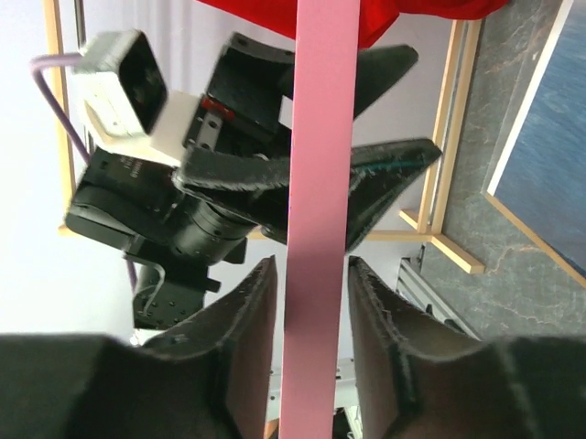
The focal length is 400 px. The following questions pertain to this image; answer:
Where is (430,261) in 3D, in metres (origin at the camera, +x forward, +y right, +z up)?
(0.711, 0.253, -0.076)

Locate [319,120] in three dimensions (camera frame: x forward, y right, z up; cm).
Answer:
(11.4, 0.8, 2.9)

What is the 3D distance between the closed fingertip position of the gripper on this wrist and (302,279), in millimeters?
28

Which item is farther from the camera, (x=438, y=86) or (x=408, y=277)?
(x=408, y=277)

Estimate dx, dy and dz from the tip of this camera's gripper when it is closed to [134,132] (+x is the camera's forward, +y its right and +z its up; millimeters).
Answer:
(64, -91, 63)

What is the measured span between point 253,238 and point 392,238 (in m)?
0.269

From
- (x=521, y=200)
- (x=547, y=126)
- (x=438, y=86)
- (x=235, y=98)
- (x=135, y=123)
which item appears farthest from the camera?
(x=438, y=86)

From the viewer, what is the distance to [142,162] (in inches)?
10.86

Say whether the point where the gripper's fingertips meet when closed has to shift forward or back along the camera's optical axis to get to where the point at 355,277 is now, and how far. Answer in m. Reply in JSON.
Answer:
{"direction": "back", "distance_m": 0.026}

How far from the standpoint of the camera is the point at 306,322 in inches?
4.85

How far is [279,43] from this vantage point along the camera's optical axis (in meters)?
0.652

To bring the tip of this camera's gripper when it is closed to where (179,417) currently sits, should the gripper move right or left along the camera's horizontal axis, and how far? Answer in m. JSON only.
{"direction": "left", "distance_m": 0.023}

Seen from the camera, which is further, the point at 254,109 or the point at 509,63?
the point at 509,63

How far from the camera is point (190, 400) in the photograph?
0.055 meters

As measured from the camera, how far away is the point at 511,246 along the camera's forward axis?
0.497 m

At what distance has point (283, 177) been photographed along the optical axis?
0.628 feet

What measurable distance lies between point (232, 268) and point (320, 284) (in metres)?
0.678

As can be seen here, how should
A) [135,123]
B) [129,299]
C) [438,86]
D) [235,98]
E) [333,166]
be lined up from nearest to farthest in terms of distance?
[333,166], [135,123], [235,98], [438,86], [129,299]

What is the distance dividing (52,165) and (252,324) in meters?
0.710

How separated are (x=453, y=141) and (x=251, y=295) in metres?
0.608

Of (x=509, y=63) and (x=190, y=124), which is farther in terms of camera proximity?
(x=509, y=63)

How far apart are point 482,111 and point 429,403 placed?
610 millimetres

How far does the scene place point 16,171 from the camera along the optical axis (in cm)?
67.9

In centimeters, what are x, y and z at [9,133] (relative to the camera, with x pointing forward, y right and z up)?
(65.8, -45.3, 13.9)

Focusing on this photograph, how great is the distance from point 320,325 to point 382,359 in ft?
0.143

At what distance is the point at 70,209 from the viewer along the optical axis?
10.80 inches

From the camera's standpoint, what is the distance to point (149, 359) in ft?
0.139
